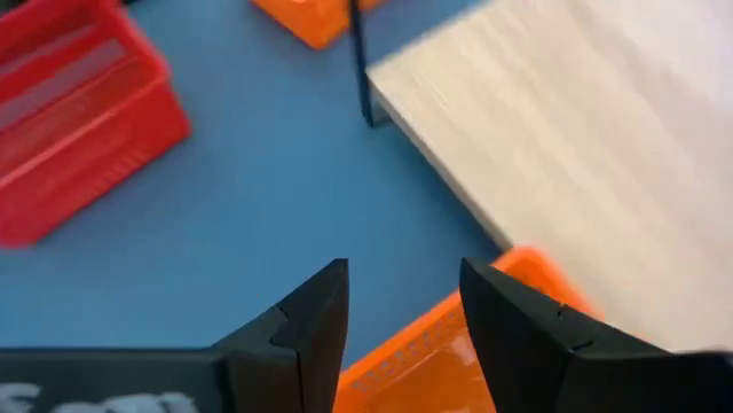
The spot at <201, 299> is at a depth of 20.3 centimetres.
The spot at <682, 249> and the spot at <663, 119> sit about 6.3 centimetres from each other.
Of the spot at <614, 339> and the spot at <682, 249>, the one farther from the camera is the spot at <682, 249>.
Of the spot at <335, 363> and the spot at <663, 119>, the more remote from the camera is the spot at <663, 119>.
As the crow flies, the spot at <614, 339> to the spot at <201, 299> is 19.7 centimetres.
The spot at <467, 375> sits 17.5 centimetres from the camera.
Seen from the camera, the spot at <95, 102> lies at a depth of 25.3 centimetres.
